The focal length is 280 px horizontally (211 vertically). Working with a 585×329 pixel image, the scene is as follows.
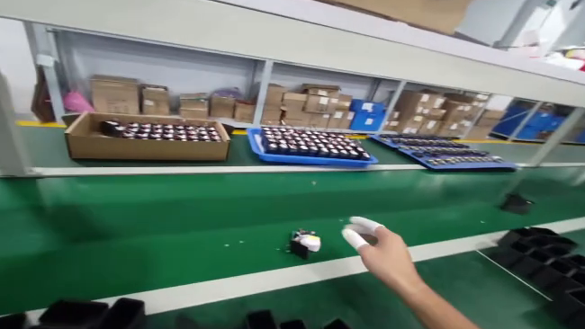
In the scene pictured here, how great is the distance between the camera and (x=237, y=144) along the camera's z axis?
0.98 m

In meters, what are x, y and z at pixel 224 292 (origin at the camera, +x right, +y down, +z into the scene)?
(-0.097, 0.240, 0.387)

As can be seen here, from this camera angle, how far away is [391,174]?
1067mm

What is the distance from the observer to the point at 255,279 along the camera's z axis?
1.364ft

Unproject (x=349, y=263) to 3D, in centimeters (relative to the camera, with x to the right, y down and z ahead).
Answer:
(9.4, 22.0, 47.3)

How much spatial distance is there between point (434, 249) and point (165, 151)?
0.71 m

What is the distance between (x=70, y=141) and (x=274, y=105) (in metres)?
2.74

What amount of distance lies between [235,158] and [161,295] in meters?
0.55

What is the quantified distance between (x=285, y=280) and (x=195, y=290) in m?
0.13

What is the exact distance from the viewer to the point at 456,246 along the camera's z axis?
62.6 cm

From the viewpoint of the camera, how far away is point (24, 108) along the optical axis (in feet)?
7.88

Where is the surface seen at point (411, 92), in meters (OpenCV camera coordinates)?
(1.714, -1.385, 4.242)

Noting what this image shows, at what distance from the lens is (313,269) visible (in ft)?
1.48

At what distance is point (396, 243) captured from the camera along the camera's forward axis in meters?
0.37

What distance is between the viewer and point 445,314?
29.6cm

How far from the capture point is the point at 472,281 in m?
0.52

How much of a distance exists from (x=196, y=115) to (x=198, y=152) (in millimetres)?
2358
